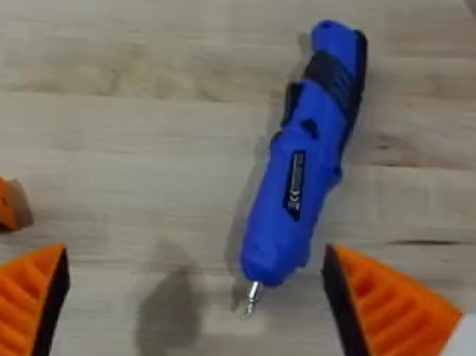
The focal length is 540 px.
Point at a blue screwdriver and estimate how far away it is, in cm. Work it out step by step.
Position in the image: (324, 96)
Opposite edges: (267, 286), (346, 27)
Span in pixels = √((346 - 267)² + (286 - 27)²) = 271 px
Physical span ≈ 20.0 cm
Distance = focal length × physical span / span in pixels = 540 × 20.0 / 271 = 39.9 cm
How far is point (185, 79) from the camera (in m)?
0.43
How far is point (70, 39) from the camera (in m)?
0.44
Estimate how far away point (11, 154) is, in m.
0.42
